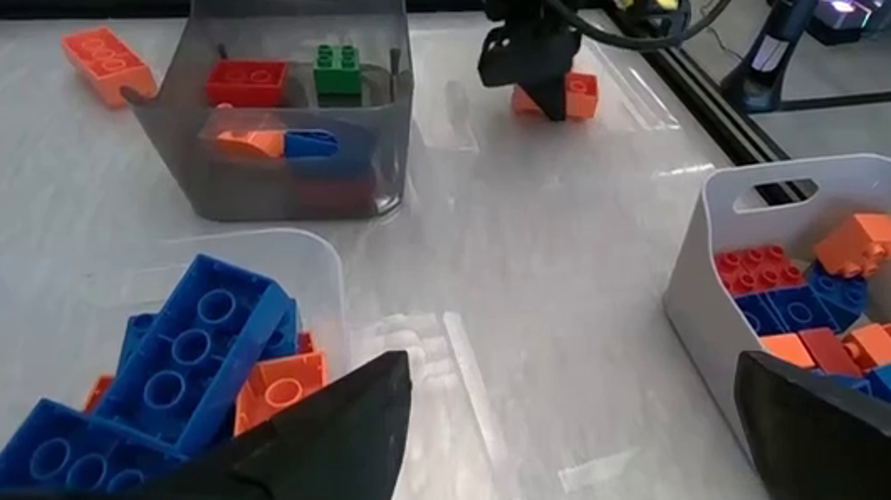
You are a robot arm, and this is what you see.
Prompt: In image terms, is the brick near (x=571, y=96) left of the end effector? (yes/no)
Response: no

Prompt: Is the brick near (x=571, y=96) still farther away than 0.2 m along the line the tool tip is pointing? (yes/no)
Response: yes

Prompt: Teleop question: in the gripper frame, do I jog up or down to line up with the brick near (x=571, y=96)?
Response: up

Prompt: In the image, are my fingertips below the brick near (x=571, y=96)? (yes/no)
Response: yes

